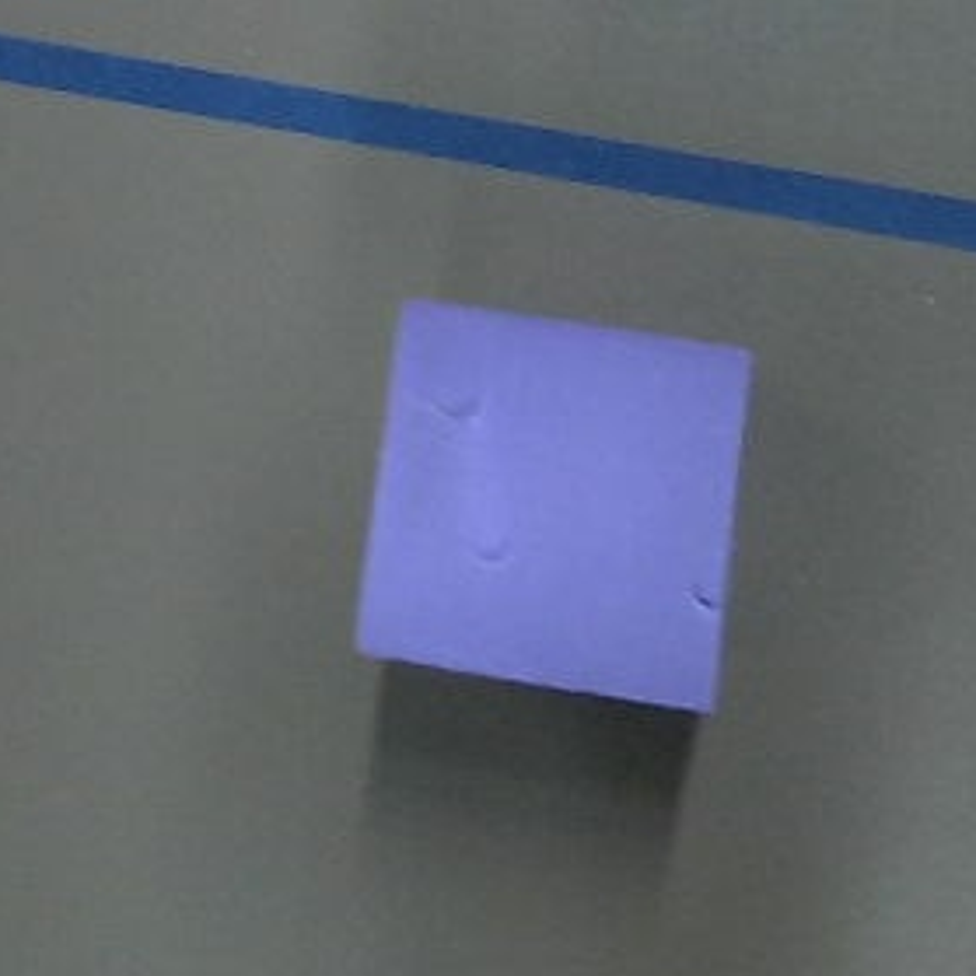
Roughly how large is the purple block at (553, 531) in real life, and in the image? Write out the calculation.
Actual size ~ 6.2 cm
Opposite edges: (532, 683), (583, 326)
Size in pixels = sqrt((583 - 532)**2 + (683 - 326)**2) = 361 px
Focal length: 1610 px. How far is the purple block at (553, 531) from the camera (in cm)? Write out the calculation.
Depth = focal length * actual size / size in pixels = 1610 * 6.2 / 361 = 27.7 cm
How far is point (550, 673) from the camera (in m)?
0.276
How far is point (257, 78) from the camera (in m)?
0.358
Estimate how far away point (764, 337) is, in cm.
33.7
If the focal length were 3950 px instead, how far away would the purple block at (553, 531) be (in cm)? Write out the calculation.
Depth = focal length * actual size / size in pixels = 3950 * 6.2 / 361 = 67.8 cm
